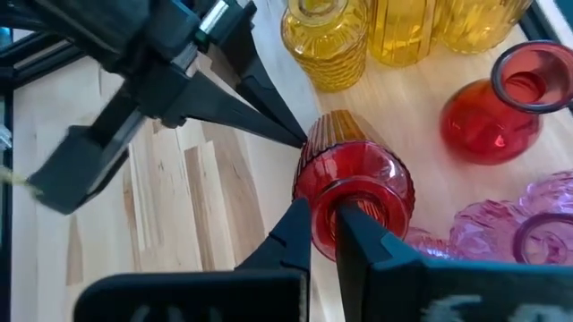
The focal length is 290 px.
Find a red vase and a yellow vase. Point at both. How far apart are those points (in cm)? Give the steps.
Red vase: pixel (490, 119), depth ~ 19.8 cm
Yellow vase: pixel (325, 23), depth ~ 20.9 cm
Difference in the image plane ~ 13.2 cm
Depth difference = 20.9 - 19.8 = 1.1 cm
Straight-line distance = sqrt(difference in the image plane**2 + depth difference**2) = sqrt(13.2**2 + 1.1**2) = 13.2 cm
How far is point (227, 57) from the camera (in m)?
0.139
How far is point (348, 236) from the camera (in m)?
0.080
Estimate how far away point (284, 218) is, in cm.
8.6
